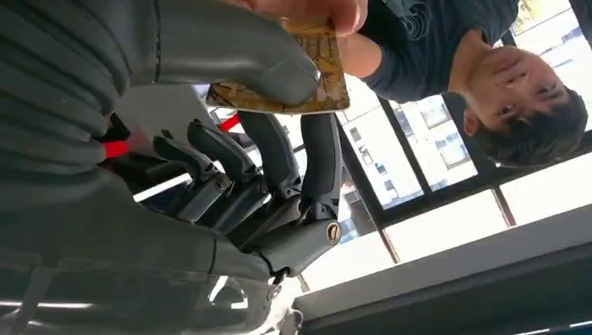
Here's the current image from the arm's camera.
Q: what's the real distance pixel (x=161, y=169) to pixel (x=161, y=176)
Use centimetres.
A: 1.9 centimetres.
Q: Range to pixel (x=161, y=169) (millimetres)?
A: 726 millimetres.
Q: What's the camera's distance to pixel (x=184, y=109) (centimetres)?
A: 86.5 centimetres.
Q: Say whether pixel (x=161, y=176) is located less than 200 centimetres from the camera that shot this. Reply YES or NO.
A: YES.
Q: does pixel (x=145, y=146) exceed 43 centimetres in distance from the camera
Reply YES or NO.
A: YES.
